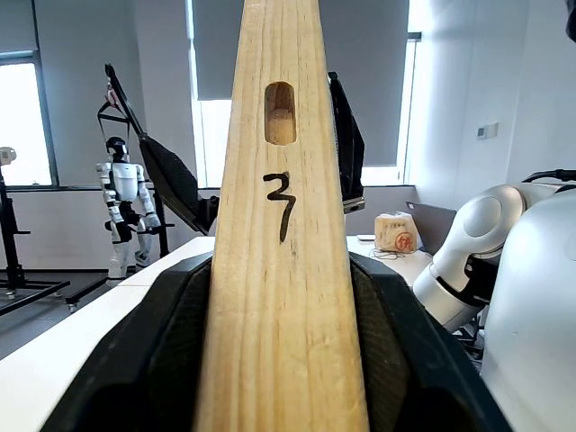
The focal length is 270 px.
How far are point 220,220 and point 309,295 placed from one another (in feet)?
0.121

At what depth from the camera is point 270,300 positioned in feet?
0.245

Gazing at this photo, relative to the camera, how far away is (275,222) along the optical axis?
3.36 inches

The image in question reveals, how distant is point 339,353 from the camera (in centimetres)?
6.9

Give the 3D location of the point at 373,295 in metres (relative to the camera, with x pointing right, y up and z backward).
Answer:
(0.021, -0.015, -0.068)

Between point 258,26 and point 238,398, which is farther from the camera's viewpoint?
point 258,26

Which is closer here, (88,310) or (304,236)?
(304,236)

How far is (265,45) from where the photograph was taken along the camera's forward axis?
0.119 meters

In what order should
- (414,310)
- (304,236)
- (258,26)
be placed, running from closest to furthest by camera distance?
(414,310), (304,236), (258,26)

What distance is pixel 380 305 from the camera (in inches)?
2.51

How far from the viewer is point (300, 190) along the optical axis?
0.296 ft

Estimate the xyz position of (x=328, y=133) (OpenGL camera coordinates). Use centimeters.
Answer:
(1.5, 3.7, -10.0)

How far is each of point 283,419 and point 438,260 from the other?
29.9 cm

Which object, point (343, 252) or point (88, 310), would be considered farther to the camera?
point (88, 310)

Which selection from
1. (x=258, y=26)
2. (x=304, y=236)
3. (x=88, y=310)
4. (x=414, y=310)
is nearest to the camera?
(x=414, y=310)

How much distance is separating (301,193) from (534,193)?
265 mm

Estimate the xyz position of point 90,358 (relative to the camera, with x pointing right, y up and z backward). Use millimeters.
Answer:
(-38, -24, -52)

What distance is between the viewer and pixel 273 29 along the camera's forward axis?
0.123 meters

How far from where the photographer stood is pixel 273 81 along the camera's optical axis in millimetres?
110

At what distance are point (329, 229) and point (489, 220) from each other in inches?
9.82

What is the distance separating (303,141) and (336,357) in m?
0.071

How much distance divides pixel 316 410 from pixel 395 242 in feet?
3.633

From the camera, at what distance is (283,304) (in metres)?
0.074
